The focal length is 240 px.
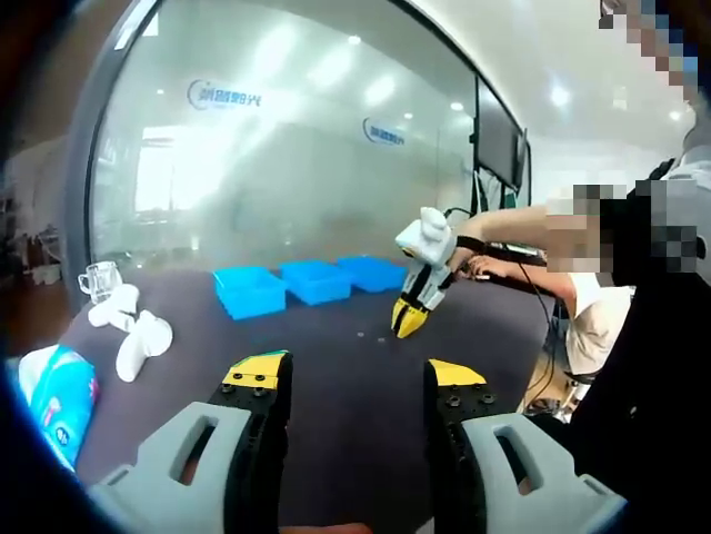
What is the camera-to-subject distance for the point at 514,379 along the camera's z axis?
238 mm

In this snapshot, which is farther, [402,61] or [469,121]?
[469,121]

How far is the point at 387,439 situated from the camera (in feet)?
0.549

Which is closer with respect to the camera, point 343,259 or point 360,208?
point 343,259

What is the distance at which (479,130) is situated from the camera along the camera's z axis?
2.204 ft

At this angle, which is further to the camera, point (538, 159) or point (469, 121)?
point (538, 159)

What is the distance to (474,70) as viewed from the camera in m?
1.313

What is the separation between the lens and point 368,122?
2.711 ft

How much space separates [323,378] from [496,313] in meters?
0.413

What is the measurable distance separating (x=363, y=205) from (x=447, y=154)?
2.307 feet

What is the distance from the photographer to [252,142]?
1.910 feet

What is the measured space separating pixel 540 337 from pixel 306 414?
0.431 meters

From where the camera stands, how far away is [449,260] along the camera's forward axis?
1.168 feet

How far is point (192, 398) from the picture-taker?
0.556ft

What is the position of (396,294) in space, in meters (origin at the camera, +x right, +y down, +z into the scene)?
(0.086, 0.089, 0.575)

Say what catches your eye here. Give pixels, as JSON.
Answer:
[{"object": "blue packet", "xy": [56, 403]}, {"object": "bins", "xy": [317, 280]}, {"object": "person", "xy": [600, 302]}, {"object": "glass cup", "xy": [100, 283]}]

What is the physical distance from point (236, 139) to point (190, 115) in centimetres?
17.2

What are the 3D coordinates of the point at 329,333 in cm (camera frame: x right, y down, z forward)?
(-5.2, 12.2, 36.8)
